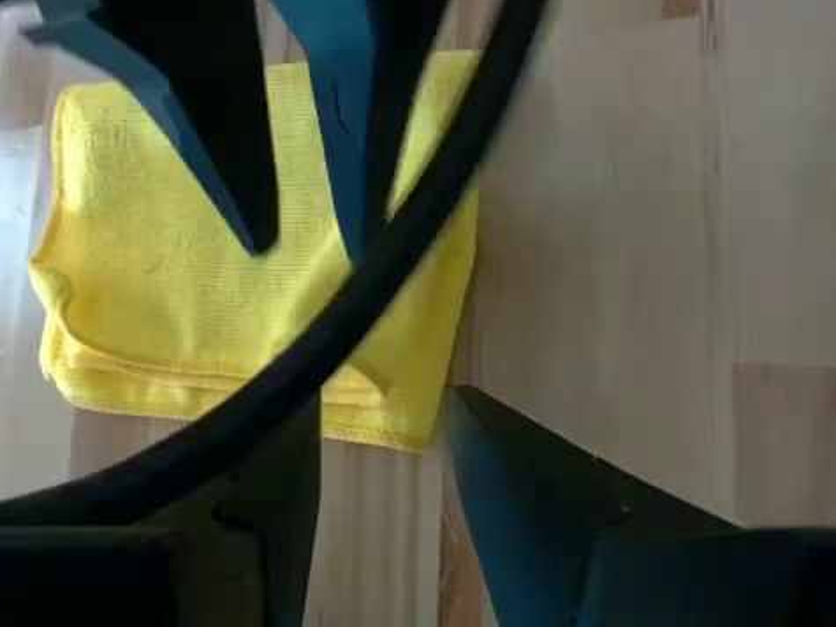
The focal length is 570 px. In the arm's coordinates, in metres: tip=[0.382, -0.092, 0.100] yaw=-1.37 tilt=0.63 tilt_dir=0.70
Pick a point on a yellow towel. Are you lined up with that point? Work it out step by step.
Yellow towel: pixel (175, 310)
Spot straight below the gripper: (470, 420)
Gap right in the image ≈ -0.119 m
Gap up in the image ≈ 0.046 m
Image right, in the arm's axes = (cos(yaw), sin(yaw)) = (cos(-1.37), sin(-1.37)) = (0.199, -0.980)
Image up, in the arm's axes = (-sin(yaw), cos(yaw)) = (0.980, 0.199)
Move = gap right * image right + gap up * image up = -0.119 * (0.199, -0.980) + 0.046 * (0.980, 0.199) = (0.021, 0.126) m
Target = tip + move = (0.382, -0.092) + (0.021, 0.126) = (0.403, 0.034) m
Distance to move = sqrt(0.021^2 + 0.126^2) = 0.128 m
Lined up (within 0.02 m)? 0.128 >= 0.02, so no
